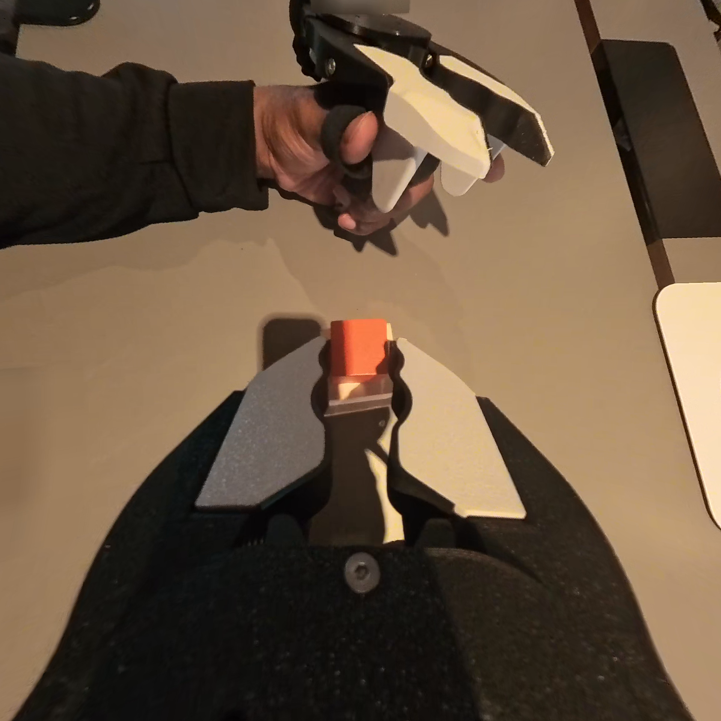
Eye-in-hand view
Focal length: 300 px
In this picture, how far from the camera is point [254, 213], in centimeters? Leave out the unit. 27
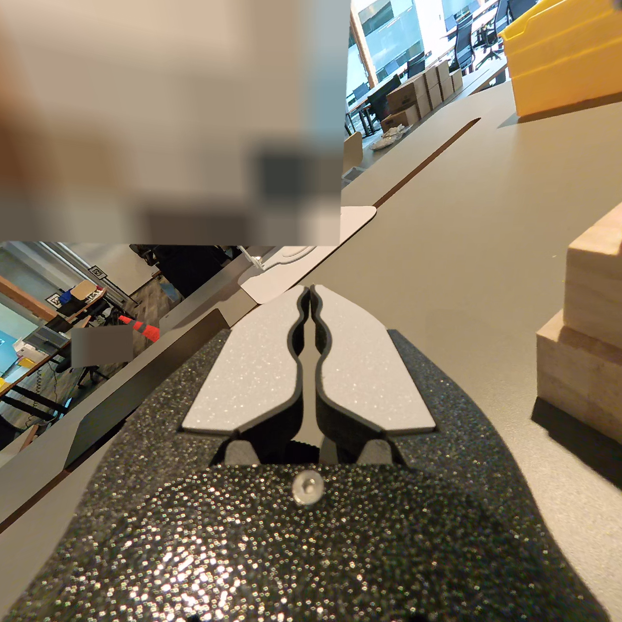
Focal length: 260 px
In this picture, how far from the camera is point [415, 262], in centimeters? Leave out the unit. 26
